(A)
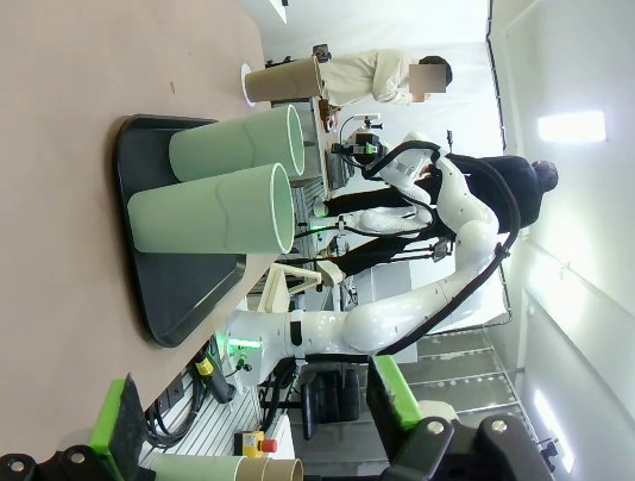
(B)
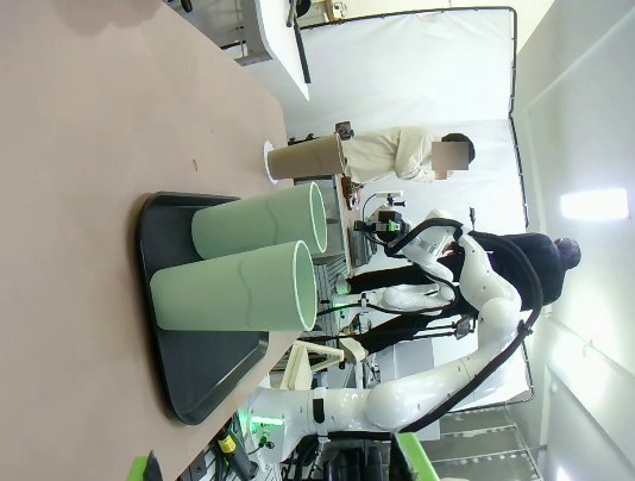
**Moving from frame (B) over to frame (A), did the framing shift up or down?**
down

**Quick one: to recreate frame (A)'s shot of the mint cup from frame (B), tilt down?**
yes

